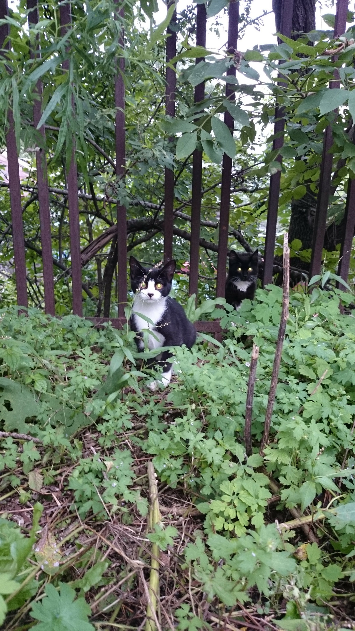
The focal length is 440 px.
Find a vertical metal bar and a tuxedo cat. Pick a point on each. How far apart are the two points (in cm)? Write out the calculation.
Vertical metal bar: pixel (120, 169), depth ≈ 113.9 cm
Tuxedo cat: pixel (158, 313), depth ≈ 109.1 cm
Offset across the image ≈ 39.0 cm
Depth offset = 113.9 − 109.1 = 4.8 cm
Distance = √(offset across the image² + depth offset²) = √(39.0² + 4.8²) = 39.3 cm
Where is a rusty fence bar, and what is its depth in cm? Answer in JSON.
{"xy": [196, 166], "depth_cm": 112.5}
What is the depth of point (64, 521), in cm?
60.0
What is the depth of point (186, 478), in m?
0.638
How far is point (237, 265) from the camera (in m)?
1.483
